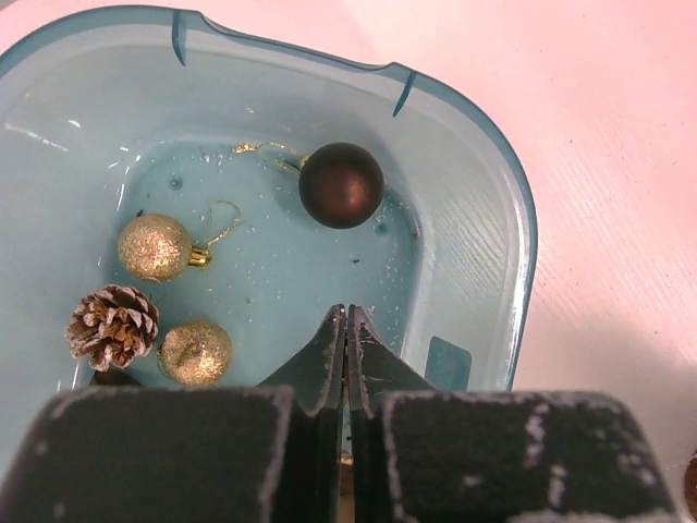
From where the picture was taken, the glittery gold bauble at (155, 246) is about 226 millimetres away.
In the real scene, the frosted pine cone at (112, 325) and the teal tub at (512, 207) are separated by 208 millimetres, point to point.
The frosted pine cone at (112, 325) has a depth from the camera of 220 millimetres.
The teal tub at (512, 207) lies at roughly 197 millimetres from the camera.
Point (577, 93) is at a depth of 279 millimetres.
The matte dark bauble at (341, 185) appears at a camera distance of 221 millimetres.
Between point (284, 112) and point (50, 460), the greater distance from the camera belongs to point (284, 112).
